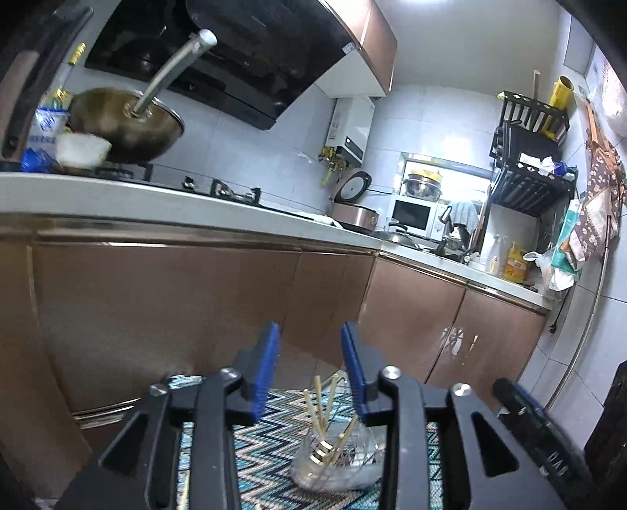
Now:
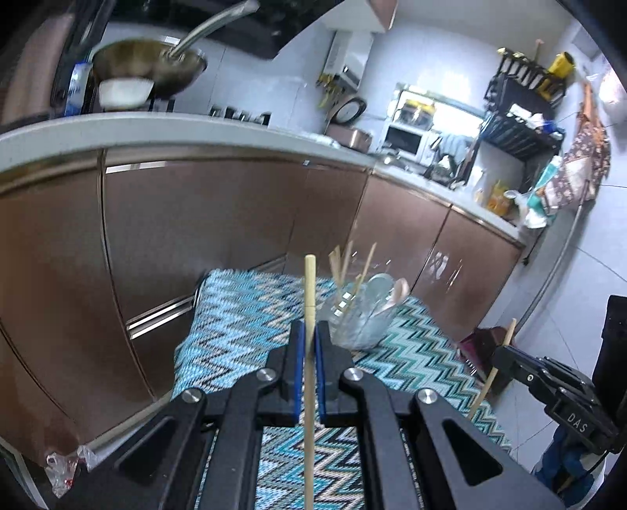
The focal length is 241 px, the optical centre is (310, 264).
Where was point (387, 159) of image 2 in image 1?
[395, 237]
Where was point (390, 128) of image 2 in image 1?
[397, 202]
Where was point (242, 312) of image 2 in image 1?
hidden
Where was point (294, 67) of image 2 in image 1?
[296, 141]
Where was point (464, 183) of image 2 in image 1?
[478, 253]
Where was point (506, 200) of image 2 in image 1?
[524, 264]
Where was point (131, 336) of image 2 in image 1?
[82, 426]
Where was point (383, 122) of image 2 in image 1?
[390, 196]
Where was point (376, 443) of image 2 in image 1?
on the gripper
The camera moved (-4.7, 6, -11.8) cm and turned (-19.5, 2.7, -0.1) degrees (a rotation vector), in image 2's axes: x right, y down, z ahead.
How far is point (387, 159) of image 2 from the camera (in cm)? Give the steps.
In image 1: (395, 237)
Lens distortion: too large to triangulate
Depth ~ 116.5 cm
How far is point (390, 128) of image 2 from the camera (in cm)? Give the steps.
In image 1: (397, 202)
Lens distortion: too large to triangulate
Depth ~ 148.6 cm
